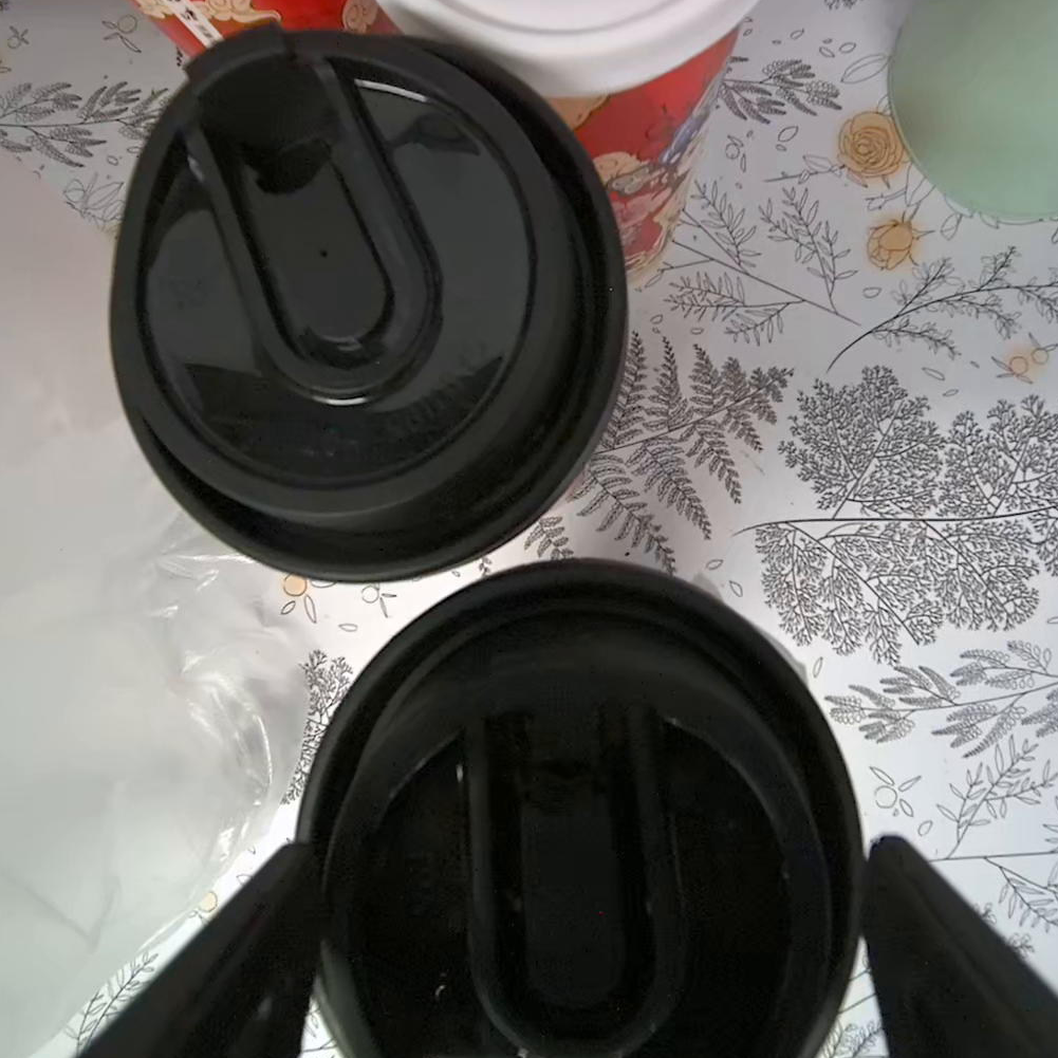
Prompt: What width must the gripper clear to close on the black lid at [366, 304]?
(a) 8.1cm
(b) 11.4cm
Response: (a) 8.1cm

